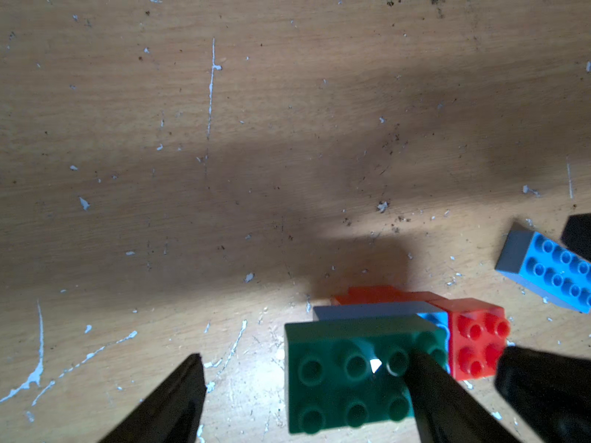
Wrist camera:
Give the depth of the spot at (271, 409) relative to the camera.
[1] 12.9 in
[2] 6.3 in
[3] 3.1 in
2
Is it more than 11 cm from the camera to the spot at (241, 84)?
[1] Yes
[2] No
1
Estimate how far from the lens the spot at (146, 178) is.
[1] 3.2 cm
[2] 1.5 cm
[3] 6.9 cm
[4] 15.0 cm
4
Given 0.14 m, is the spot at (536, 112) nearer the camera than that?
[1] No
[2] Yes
1
